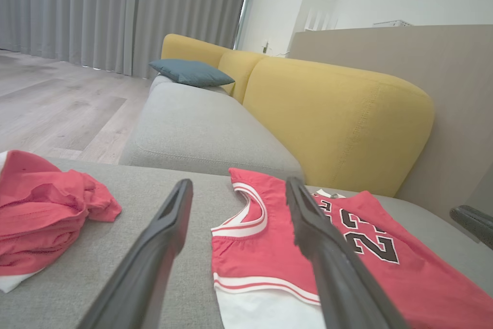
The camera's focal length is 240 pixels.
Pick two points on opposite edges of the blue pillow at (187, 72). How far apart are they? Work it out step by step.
Real size ≈ 62.7 cm
Edges: (150, 66), (233, 80)
Size in pixels = √((233 − 150)² + (80 − 66)²) = 84 px
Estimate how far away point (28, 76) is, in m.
2.056
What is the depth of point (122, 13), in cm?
299.9
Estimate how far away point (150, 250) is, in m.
0.069
